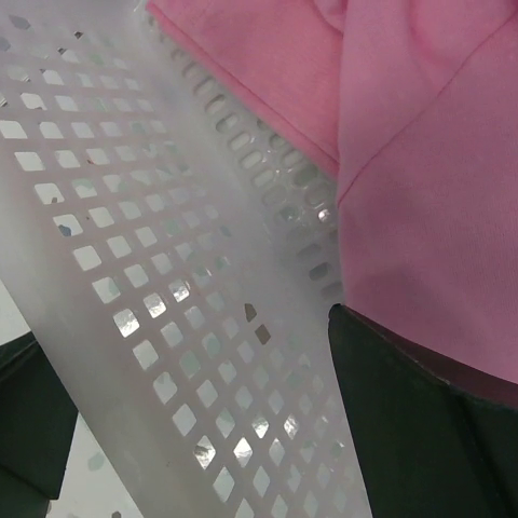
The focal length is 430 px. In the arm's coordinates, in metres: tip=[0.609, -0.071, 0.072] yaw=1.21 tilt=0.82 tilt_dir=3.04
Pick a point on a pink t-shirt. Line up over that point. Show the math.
Pink t-shirt: at (419, 99)
Going straight down, the gripper lands at: (211, 316)
Offset right in the image ≈ 0.067 m
Offset up in the image ≈ 0.071 m
Image right, in the arm's axes = (cos(yaw), sin(yaw)) = (cos(1.21), sin(1.21)) = (0.353, 0.936)
Image up, in the arm's axes = (-sin(yaw), cos(yaw)) = (-0.936, 0.353)
Move = offset right * image right + offset up * image up = 0.067 * (0.353, 0.936) + 0.071 * (-0.936, 0.353) = (-0.043, 0.088) m
Target = tip + move = (0.609, -0.071) + (-0.043, 0.088) = (0.566, 0.017) m
Distance to move = sqrt((-0.043)^2 + 0.088^2) = 0.098 m
Lined up to begin with (within 0.02 m)? 0.098 >= 0.02, so no
